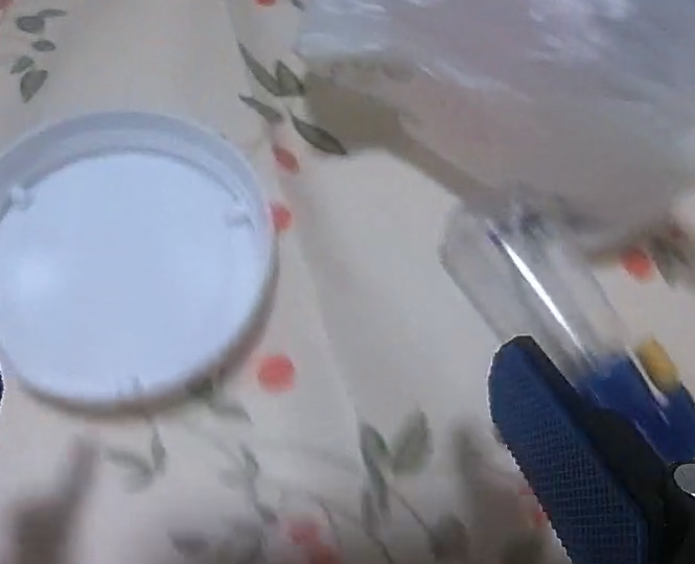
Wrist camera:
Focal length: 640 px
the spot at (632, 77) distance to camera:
0.154 m.
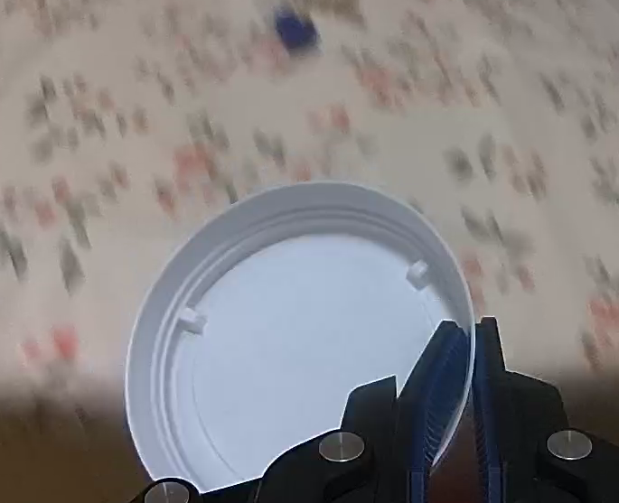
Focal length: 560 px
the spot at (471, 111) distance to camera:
0.407 m.
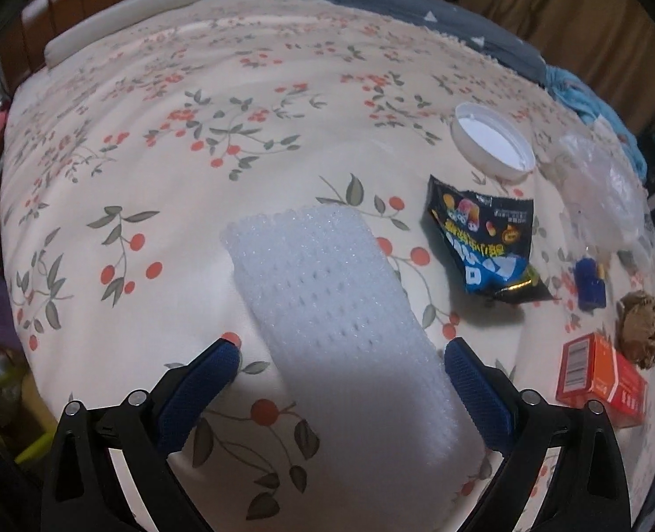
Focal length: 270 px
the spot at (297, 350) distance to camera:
0.111 m.
